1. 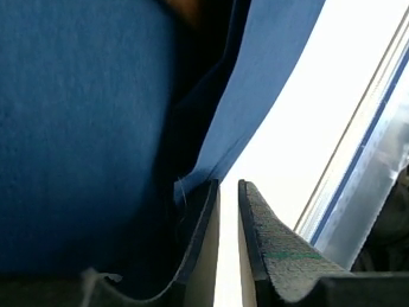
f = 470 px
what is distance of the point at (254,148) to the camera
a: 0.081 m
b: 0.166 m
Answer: b
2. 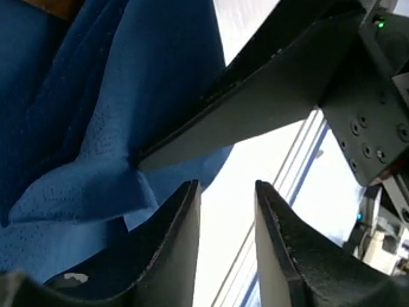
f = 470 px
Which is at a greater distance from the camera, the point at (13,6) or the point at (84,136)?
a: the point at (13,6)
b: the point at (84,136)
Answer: b
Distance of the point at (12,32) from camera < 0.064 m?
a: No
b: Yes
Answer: a
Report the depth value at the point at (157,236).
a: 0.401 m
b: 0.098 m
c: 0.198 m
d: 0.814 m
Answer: b
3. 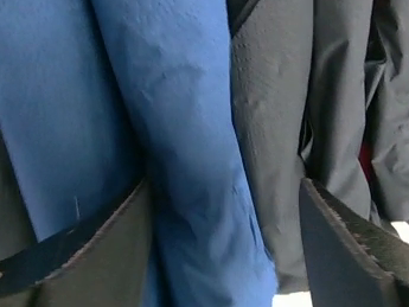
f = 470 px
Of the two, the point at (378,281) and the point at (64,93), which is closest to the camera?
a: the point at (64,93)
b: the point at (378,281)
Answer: b
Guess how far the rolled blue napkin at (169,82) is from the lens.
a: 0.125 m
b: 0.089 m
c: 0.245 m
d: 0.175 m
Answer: a
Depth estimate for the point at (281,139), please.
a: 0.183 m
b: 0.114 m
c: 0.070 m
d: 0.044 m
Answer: a
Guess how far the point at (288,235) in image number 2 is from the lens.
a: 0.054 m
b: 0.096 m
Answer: b
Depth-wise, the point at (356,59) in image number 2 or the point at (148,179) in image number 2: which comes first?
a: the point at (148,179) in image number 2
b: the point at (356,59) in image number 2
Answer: b
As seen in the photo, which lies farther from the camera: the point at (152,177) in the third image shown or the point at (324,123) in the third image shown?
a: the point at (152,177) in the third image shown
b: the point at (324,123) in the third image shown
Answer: b
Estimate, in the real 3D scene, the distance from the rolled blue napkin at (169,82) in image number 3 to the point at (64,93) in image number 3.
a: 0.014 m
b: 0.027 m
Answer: b
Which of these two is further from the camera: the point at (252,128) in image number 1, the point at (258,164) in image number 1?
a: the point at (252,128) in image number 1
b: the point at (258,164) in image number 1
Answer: b
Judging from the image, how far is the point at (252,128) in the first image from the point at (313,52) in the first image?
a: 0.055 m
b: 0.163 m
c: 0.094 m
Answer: a
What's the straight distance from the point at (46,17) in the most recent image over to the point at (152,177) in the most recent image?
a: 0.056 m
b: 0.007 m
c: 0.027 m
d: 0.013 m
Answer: a
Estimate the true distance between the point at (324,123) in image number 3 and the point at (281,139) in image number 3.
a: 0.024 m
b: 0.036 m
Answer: a
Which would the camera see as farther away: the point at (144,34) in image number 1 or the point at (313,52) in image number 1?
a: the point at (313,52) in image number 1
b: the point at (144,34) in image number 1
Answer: a
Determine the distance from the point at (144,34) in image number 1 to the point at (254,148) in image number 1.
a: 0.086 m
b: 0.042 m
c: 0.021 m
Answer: a
